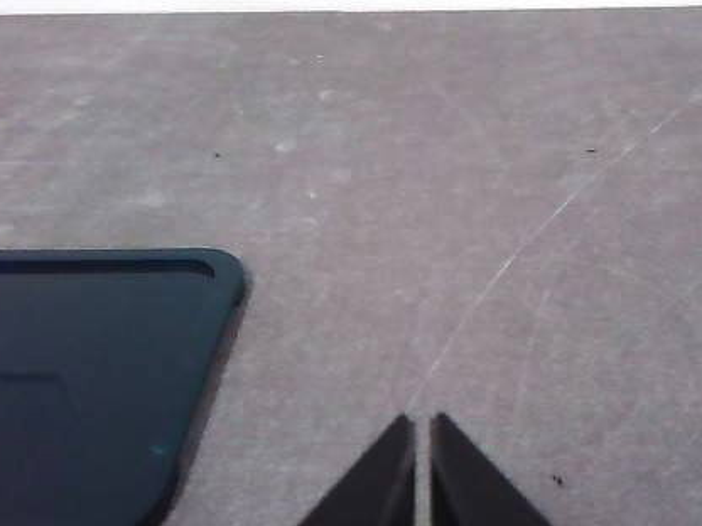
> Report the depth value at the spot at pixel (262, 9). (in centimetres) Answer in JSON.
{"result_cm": 70.4}
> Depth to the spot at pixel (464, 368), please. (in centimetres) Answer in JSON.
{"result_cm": 30.1}
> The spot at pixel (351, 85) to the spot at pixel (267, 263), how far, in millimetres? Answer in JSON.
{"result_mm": 229}
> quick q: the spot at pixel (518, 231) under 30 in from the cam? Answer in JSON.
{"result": true}
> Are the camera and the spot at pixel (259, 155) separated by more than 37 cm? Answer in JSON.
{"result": true}
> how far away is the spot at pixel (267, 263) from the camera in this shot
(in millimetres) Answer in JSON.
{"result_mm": 369}
